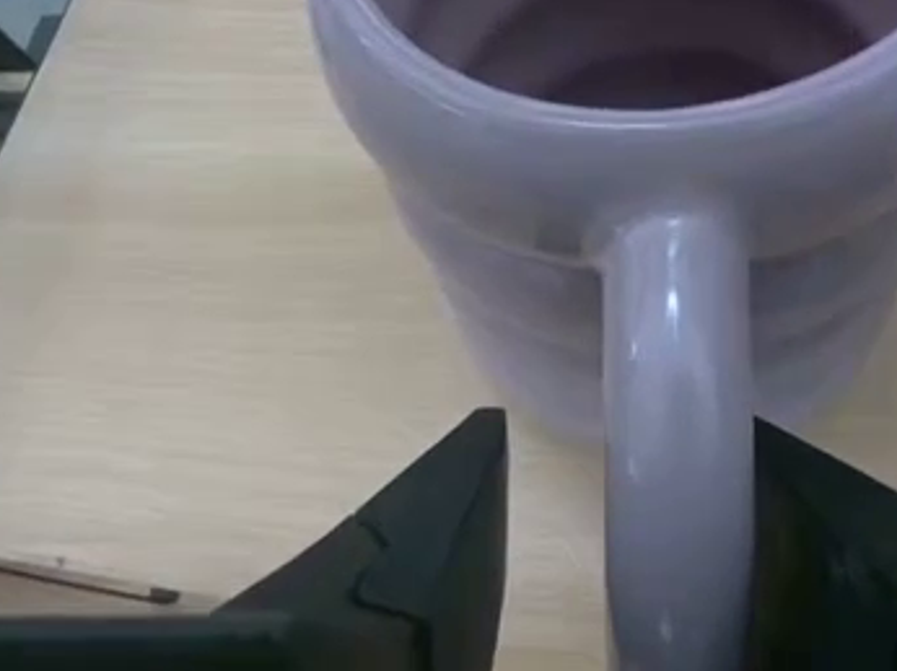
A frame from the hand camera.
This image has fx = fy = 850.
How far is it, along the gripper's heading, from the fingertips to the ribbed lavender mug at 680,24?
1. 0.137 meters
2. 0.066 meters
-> 2
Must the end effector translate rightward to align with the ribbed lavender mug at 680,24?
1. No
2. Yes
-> 2
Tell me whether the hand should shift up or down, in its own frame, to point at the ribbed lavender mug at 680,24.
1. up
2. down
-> 1
